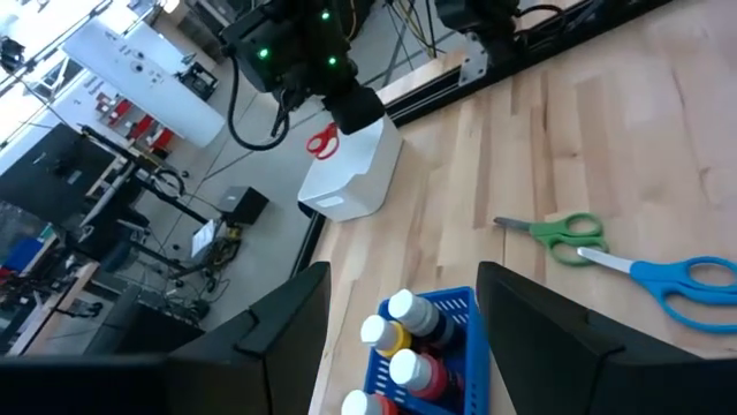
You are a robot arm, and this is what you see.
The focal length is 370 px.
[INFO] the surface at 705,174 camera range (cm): 31.9
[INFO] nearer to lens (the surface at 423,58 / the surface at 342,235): surface at 342,235
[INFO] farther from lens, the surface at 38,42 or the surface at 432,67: surface at 38,42
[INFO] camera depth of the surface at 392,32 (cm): 374.3
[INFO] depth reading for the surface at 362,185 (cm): 58.5
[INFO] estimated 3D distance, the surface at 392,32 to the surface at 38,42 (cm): 433.4
